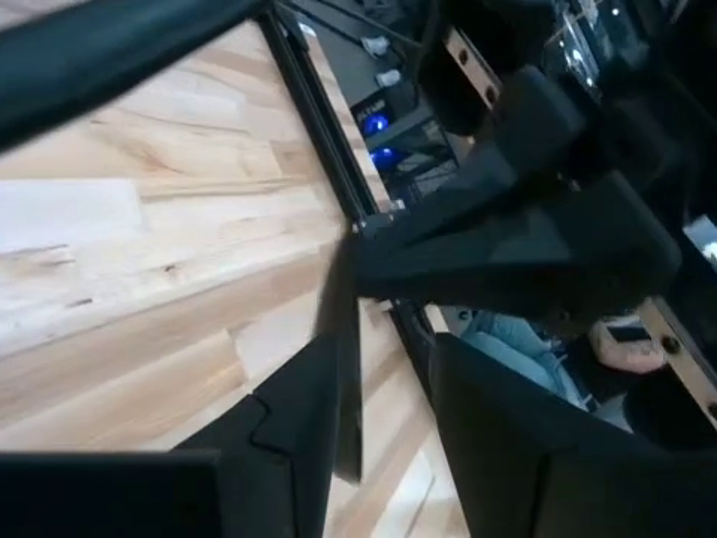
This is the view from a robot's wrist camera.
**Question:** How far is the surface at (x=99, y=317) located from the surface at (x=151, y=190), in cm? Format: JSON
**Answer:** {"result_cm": 12.3}

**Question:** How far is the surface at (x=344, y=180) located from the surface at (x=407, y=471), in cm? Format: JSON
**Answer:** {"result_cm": 38.0}

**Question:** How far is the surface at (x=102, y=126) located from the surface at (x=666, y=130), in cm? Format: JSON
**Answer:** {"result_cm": 36.3}

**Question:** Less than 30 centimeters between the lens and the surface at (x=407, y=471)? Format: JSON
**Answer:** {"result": false}

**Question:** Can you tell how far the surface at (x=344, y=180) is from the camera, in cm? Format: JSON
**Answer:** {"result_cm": 67.0}

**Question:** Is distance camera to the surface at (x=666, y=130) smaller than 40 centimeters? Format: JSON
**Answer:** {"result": true}

